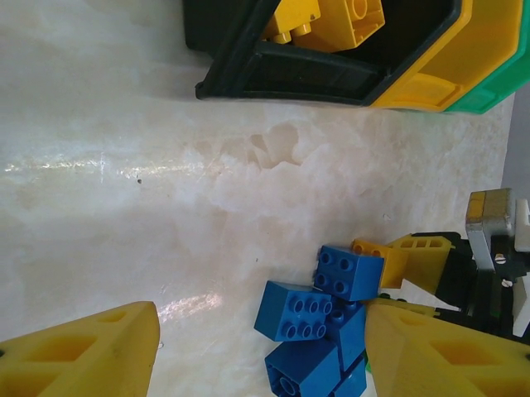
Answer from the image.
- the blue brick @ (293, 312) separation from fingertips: 113 mm
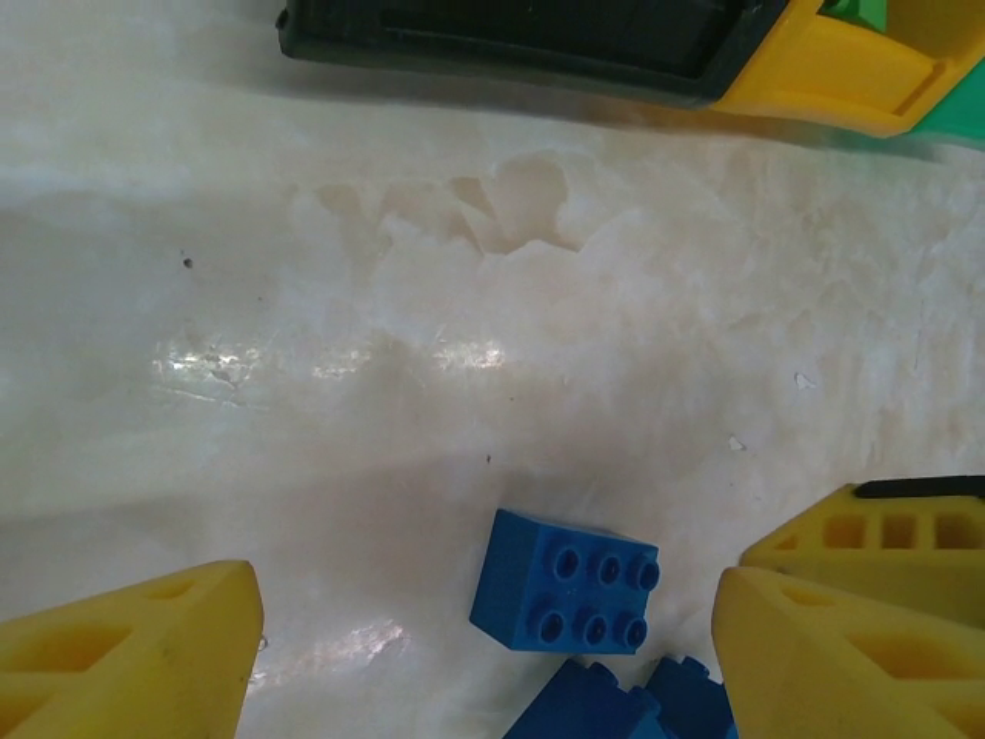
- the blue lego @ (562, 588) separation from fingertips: 71 mm
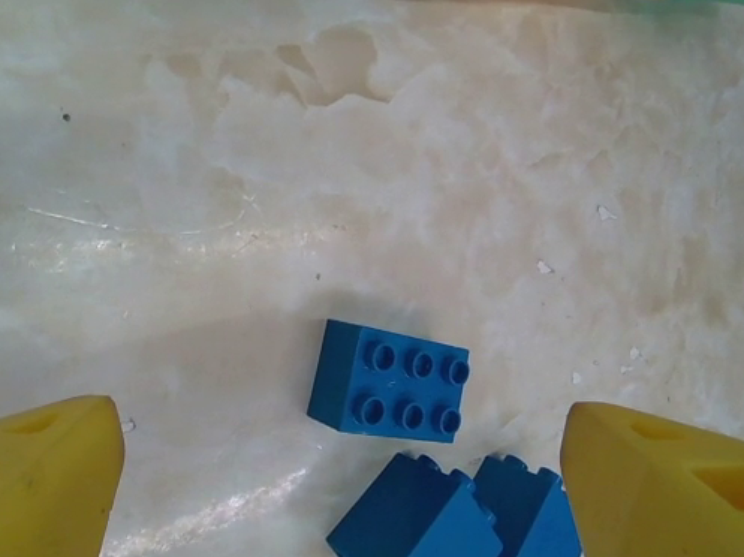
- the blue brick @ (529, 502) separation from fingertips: 148 mm
